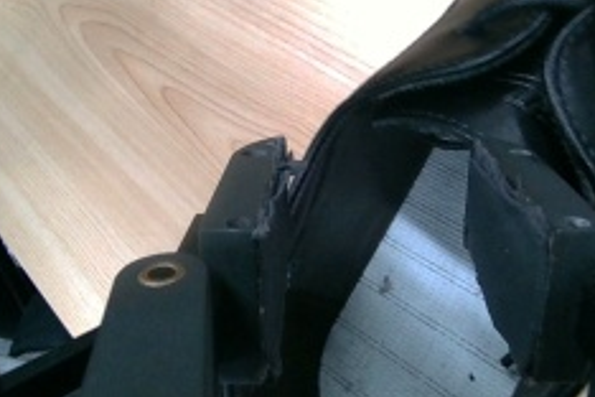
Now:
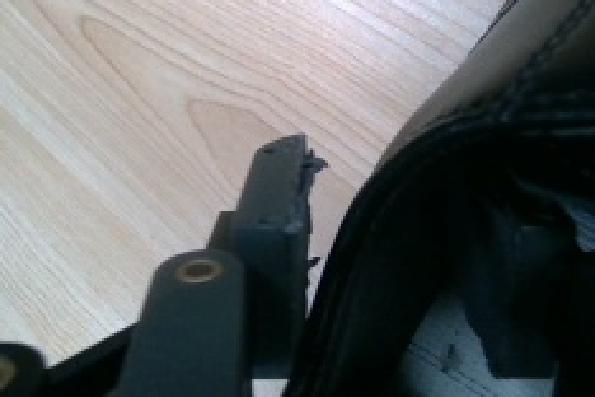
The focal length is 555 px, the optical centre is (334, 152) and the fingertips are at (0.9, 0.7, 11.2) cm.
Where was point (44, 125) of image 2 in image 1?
[131, 161]
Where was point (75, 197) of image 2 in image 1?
[148, 211]
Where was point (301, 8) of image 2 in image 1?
[311, 80]
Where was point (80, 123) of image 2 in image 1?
[156, 158]
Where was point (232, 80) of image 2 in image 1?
[262, 126]
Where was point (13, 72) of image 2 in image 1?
[112, 124]
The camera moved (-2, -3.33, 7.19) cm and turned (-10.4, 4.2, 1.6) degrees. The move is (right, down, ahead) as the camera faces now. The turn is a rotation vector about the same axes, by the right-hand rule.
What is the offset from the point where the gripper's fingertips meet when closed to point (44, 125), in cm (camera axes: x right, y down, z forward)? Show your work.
Same point in image 1: (131, 161)
Lens distortion: small
Corrected for the turn = (131, 161) rotated by (10.4, -4.2, -1.6) degrees = (79, 65)
Shift in y = 65 - 125 = -60 px
Pixels from centre = 65 - 152 = -87 px
Depth = (focal length × move down - pixels from centre × move ahead) / shift = (555 × (-3.33) - (-87) × 7.19) / (-60) = (-1848.15 - (-625.53)) / (-60) = -1222.62 / (-60) = 20.4 cm
Right of the camera = (x - centre x) × depth / focal length = (44 - 334) × 20.4 / 555 = -10.7 cm
Down from the camera = (y - centre y) × depth / focal length = (125 - 152) × 20.4 / 555 = -1.0 cm
From the fingertips = (right, down, depth) - fingertips = (-10.7, -1.0, 20.4) - (0.9, 0.7, 11.2) = (-11.6, -1.7, 9.2) cm
Would the fingertips close on that exact spot? no
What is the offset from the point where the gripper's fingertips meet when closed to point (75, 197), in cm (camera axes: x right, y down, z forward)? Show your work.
Same point in image 1: (148, 211)
Lens distortion: small
Corrected for the turn = (148, 211) rotated by (10.4, -4.2, -1.6) degrees = (103, 116)
Shift in y = 116 - 197 = -81 px
Pixels from centre = 116 - 152 = -36 px
Depth = (focal length × move down - pixels from centre × move ahead) / shift = (555 × (-3.33) - (-36) × 7.19) / (-81) = (-1848.15 - (-258.84)) / (-81) = -1589.31 / (-81) = 19.6 cm
Right of the camera = (x - centre x) × depth / focal length = (75 - 334) × 19.6 / 555 = -9.1 cm
Down from the camera = (y - centre y) × depth / focal length = (197 - 152) × 19.6 / 555 = 1.6 cm
From the fingertips = (right, down, depth) - fingertips = (-9.1, 1.6, 19.6) - (0.9, 0.7, 11.2) = (-10.0, 0.9, 8.4) cm
Would the fingertips close on that exact spot? no
